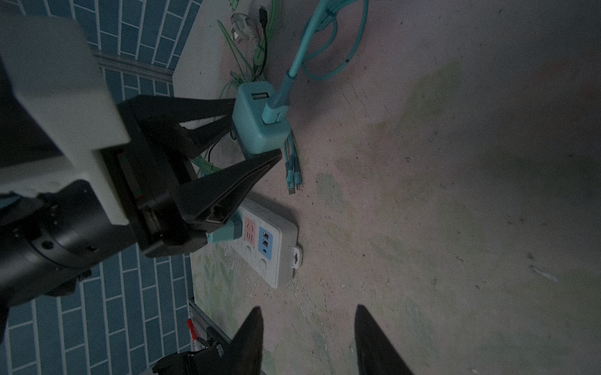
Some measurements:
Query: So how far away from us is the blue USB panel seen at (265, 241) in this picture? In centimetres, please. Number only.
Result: 27.8
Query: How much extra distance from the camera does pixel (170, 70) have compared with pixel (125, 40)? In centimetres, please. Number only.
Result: 13.7
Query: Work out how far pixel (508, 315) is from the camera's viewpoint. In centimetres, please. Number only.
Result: 13.1
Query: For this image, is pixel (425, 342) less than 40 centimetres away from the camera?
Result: yep
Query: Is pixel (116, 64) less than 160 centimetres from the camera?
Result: yep
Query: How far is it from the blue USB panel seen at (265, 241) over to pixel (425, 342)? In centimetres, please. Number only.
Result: 19.2
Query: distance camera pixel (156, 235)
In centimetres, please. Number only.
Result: 12.7
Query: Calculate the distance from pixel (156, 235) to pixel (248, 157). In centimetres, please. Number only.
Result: 7.6
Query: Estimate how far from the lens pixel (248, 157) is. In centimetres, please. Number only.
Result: 16.1
